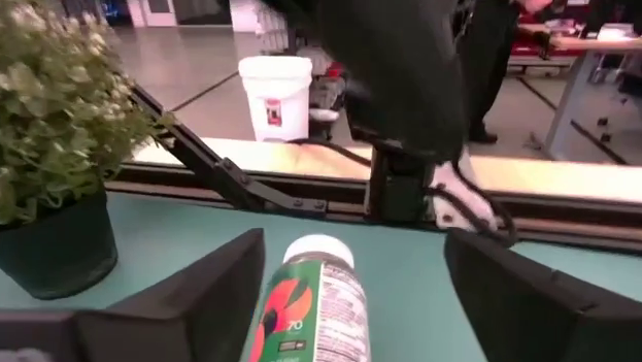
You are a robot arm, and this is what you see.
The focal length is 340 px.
[request] Which sits further from the lens, the spot at pixel (25, 272) or the spot at pixel (548, 24)?
[reply] spot at pixel (548, 24)
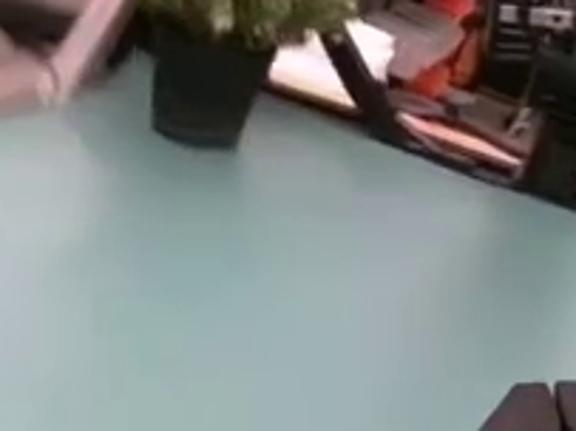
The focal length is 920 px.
[request] Which sits further from the lens, the spot at pixel (168, 21) or the spot at pixel (432, 304)?
[reply] spot at pixel (168, 21)
